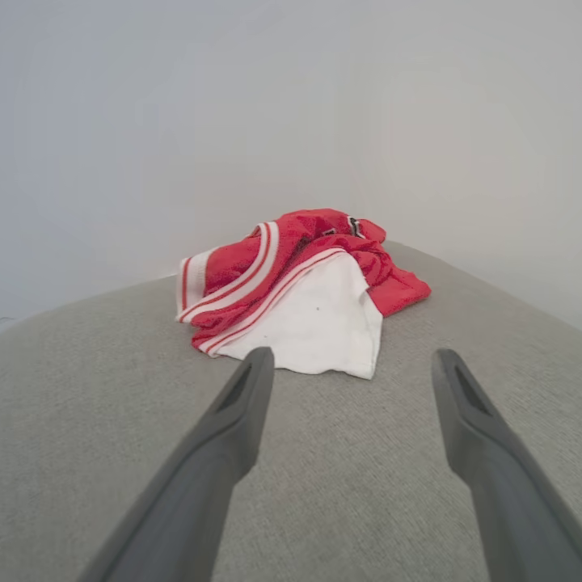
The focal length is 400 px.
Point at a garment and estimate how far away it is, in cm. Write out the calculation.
Pixel: (294, 289)
Edges: (180, 266), (405, 306)
Apparent size = sqrt((405 - 180)**2 + (306 - 266)**2) = 229 px
Actual size ~ 20.1 cm
Distance = focal length * actual size / apparent size = 400 * 20.1 / 229 = 35.1 cm
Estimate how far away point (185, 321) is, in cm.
34.1
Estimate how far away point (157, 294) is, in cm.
44.4
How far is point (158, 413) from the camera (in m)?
0.28
